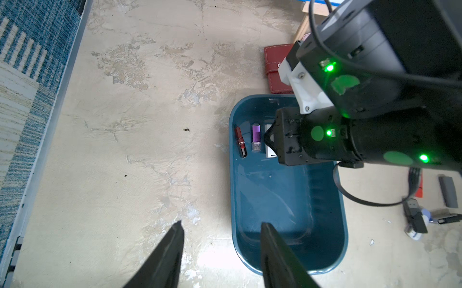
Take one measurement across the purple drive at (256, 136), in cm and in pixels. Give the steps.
Real size ≈ 5.0 cm
Edge pixels: (256, 123), (256, 150)
Apparent size = 150 − 123 = 27 px
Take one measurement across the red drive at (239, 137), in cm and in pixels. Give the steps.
Real size ≈ 5.6 cm
Edge pixels: (236, 126), (244, 157)
Apparent size = √((244 − 236)² + (157 − 126)²) = 32 px
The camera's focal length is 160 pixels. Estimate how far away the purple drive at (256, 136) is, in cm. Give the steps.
Depth = focal length × real size / apparent size = 160 × 5.0 / 27 = 29.6 cm
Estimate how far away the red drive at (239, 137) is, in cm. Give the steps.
Depth = focal length × real size / apparent size = 160 × 5.6 / 32 = 28.0 cm
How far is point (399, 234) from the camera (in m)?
0.294
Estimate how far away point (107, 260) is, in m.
0.258
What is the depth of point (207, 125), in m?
0.319
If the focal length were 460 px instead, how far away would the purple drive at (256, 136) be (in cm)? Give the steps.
Depth = focal length × real size / apparent size = 460 × 5.0 / 27 = 85.2 cm
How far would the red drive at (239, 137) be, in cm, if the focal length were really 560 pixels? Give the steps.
Depth = focal length × real size / apparent size = 560 × 5.6 / 32 = 98.0 cm
